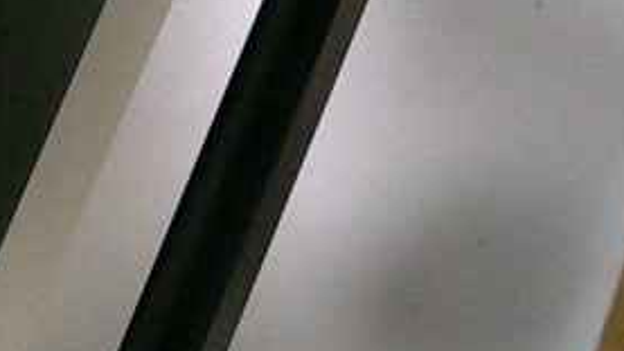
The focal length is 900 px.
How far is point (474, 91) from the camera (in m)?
0.251
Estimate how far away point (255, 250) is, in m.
0.095
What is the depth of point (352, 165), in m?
0.255
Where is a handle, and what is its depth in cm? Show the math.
Position in the image: (212, 223)
Endpoints: (189, 181), (279, 218)
Span in pixels = √((279 - 189)² + (218 - 181)²) = 97 px
Real span ≈ 1.0 cm
Depth = focal length · real span / span in pixels = 900 · 1.0 / 97 = 9.3 cm
